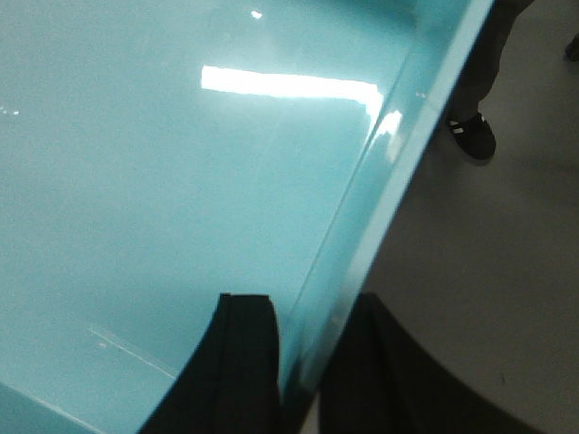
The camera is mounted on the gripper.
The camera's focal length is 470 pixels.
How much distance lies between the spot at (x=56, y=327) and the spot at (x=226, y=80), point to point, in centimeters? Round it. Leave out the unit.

13

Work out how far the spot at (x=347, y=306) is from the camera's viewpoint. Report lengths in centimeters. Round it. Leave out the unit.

10

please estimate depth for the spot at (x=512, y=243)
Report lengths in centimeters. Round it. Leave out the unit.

117

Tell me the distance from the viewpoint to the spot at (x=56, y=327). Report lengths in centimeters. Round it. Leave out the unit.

20

